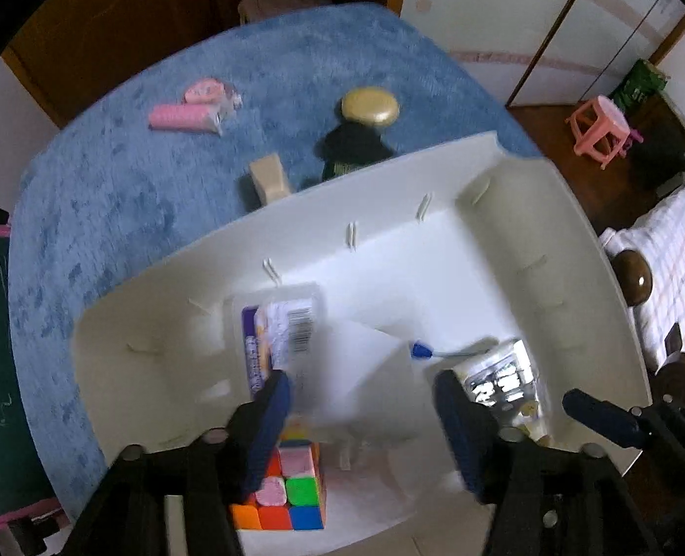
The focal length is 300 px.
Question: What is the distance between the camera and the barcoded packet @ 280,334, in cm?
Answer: 17.0 centimeters

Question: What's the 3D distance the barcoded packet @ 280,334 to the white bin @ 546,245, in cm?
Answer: 18.9 centimeters

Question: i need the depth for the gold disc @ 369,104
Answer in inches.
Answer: 9.4 inches

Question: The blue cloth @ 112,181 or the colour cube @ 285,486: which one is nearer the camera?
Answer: the colour cube

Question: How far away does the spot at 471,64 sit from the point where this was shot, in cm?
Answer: 82.9 centimeters

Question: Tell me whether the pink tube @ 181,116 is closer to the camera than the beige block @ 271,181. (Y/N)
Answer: N

